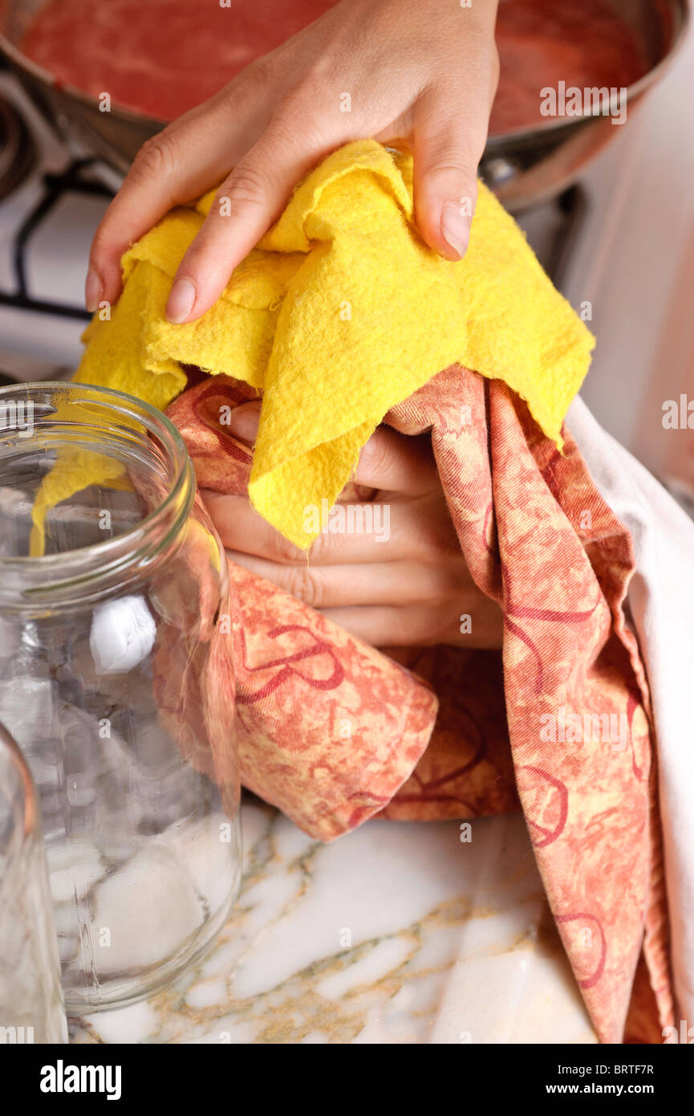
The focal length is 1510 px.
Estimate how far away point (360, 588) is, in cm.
75.8
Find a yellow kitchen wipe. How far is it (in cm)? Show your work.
Position in the image: (344, 323)
Edge pixels: (85, 355), (562, 301)
Apparent size = √((562 − 85)² + (355 − 301)²) = 480 px
True size ≈ 21.0 cm
Depth = focal length × true size / apparent size = 1510 × 21.0 / 480 = 66.1 cm
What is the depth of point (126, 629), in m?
0.62
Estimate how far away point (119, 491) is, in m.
0.67
